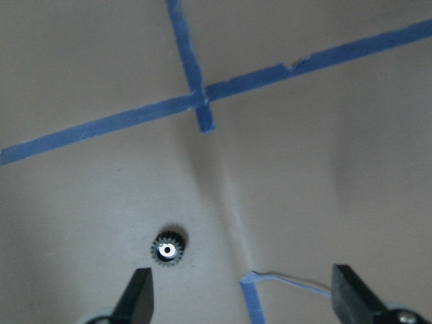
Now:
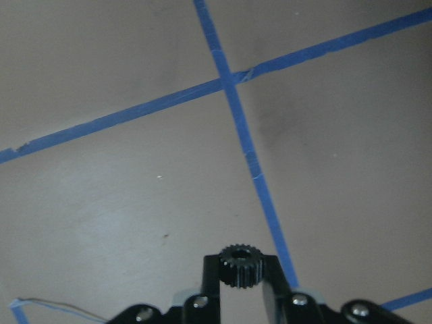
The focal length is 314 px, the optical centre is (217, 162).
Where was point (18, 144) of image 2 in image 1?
[293, 59]
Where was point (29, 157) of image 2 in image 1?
[305, 78]
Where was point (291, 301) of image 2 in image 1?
on the gripper
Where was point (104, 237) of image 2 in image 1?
[388, 197]
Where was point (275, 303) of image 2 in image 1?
on the gripper
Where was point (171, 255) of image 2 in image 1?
out of view
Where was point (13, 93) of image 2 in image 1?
out of view
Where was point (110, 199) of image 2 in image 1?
[406, 144]
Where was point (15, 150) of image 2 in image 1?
[287, 66]
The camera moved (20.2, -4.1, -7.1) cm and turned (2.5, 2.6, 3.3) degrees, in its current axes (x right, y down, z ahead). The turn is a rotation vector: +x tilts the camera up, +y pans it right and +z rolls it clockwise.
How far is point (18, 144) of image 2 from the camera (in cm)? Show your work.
In image 1: (293, 59)
Lens distortion: small
Without the rotation = (293, 59) rotated by (-2.5, -2.6, -3.3) degrees = (272, 71)
Disparity in x = 272 - 18 = 254 px
Pixels from centre = 272 - 217 = 55 px
Depth = (focal length * move right - pixels from centre * move ahead) / disparity = (314 * 20.2 - 55 * (-7.1)) / 254 = (6342.8 - (-390.5)) / 254 = 6733.3 / 254 = 26.5 cm
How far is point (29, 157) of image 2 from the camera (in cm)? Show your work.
In image 1: (305, 78)
Lens distortion: small
Without the rotation = (305, 78) rotated by (-2.5, -2.6, -3.3) degrees = (285, 89)
Disparity in x = 285 - 29 = 256 px
Pixels from centre = 285 - 217 = 68 px
Depth = (focal length * move right - pixels from centre * move ahead) / disparity = (314 * 20.2 - 68 * (-7.1)) / 256 = (6342.8 - (-482.8)) / 256 = 6825.6 / 256 = 26.7 cm
